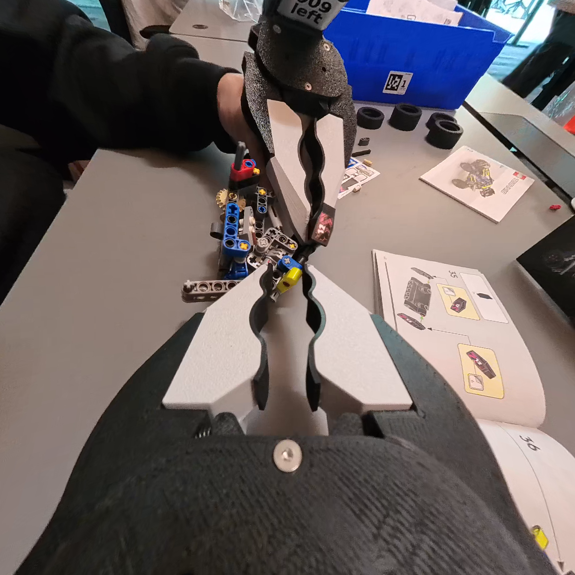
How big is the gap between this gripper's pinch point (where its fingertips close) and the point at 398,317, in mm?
96

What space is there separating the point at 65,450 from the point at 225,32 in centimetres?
81.6

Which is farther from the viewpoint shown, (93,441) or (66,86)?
(66,86)

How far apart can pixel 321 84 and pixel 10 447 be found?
0.296 m

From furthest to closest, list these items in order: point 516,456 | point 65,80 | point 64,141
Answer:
point 64,141
point 65,80
point 516,456

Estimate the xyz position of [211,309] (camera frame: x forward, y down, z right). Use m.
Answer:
(0.095, 0.009, -0.030)

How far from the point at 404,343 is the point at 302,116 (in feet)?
0.641

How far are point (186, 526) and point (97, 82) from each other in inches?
14.38

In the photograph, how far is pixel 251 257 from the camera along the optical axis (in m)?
0.153

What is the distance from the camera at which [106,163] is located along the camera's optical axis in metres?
0.264

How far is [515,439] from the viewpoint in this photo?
14.4 cm

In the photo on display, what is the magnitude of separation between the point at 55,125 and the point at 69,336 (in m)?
0.264

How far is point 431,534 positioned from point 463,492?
1.1 cm

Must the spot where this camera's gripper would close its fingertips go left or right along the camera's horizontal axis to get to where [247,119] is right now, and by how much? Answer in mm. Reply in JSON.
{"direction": "left", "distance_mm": 28}

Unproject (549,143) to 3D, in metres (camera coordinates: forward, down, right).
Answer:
(0.409, -0.245, 0.445)

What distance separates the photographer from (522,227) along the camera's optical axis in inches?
10.90

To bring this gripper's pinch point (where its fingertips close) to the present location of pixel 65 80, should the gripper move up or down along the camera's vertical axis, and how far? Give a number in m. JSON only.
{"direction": "up", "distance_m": 0.196}

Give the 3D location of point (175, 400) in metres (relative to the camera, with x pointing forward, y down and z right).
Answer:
(0.064, 0.030, -0.030)

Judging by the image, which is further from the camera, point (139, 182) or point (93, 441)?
point (139, 182)

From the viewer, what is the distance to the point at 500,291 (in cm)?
22.2

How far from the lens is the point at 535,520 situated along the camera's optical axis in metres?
0.120

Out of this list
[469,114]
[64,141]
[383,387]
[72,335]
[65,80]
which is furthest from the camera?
[469,114]

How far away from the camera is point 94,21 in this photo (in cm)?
262.8

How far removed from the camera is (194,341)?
8.1 centimetres

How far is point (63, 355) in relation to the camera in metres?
0.156

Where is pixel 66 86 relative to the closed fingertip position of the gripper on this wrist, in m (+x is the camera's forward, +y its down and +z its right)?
(0.094, -0.191, -0.225)

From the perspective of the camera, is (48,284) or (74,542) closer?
(74,542)
